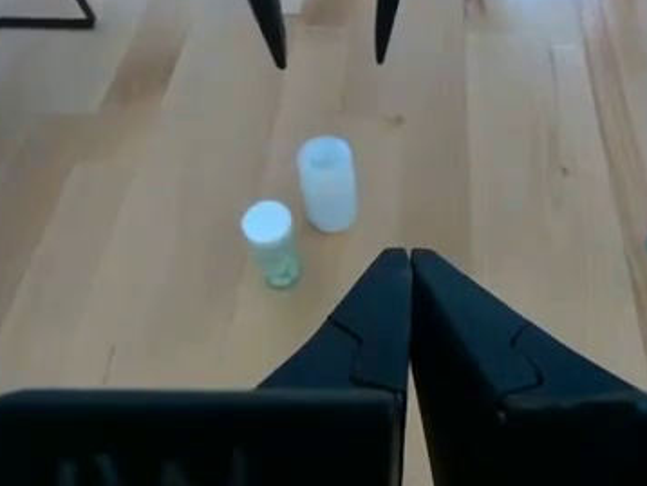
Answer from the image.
A grasp on the white bottle near (326, 154) requires a jaw opening of about 3 centimetres.
The range from the camera to the white bottle near (326, 154) is 34 centimetres.
